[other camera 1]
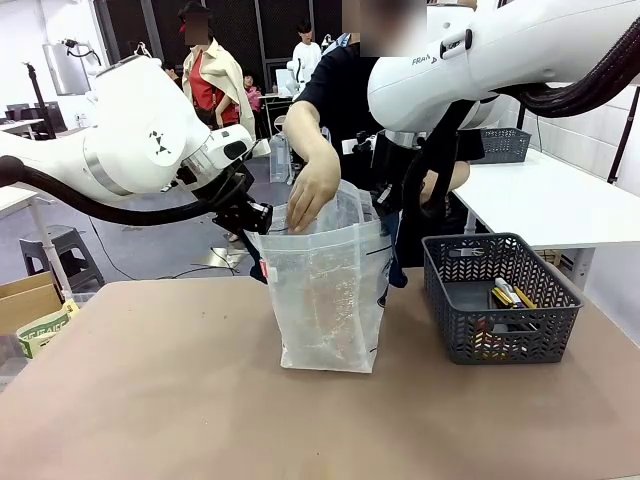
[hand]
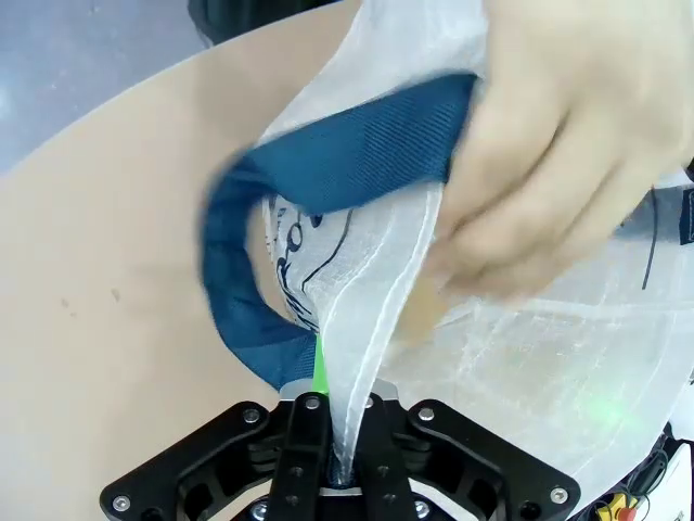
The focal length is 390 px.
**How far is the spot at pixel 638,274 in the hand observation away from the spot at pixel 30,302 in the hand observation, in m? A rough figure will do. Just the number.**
0.52

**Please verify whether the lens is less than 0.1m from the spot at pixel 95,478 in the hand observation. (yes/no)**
No.

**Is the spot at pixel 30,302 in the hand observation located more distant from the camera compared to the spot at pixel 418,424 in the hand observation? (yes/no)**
Yes.

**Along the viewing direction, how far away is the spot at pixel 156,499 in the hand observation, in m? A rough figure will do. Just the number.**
0.07

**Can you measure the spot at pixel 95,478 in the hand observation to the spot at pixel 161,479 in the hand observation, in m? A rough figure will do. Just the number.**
0.38

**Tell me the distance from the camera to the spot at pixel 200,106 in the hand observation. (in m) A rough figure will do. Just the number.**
0.36

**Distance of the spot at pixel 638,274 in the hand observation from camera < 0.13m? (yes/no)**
No.

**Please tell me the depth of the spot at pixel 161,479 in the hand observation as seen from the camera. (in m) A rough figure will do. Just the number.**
0.08

